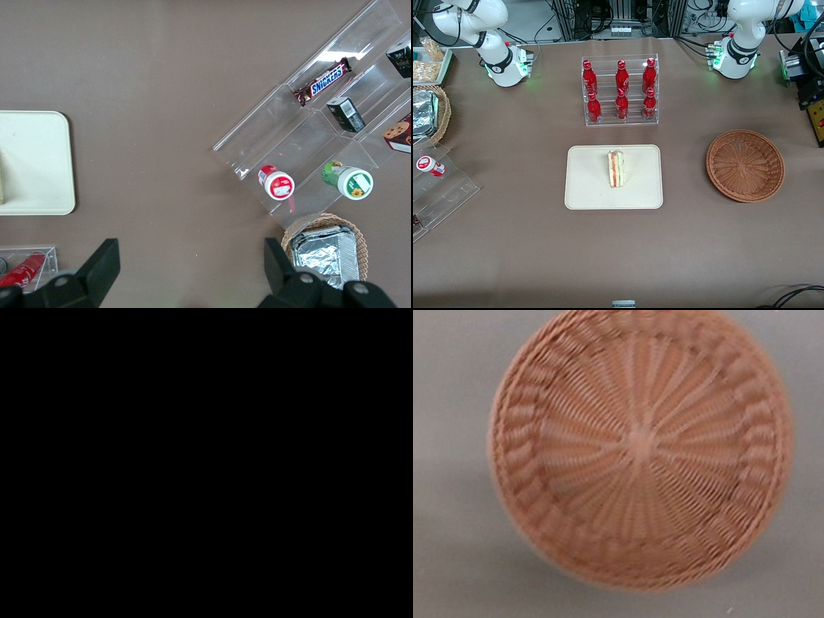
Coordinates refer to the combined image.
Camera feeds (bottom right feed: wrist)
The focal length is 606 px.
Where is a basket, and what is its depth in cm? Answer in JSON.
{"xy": [642, 440], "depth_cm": 62.8}
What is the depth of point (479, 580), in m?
0.68
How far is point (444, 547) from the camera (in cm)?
67.5
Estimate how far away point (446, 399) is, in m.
0.64
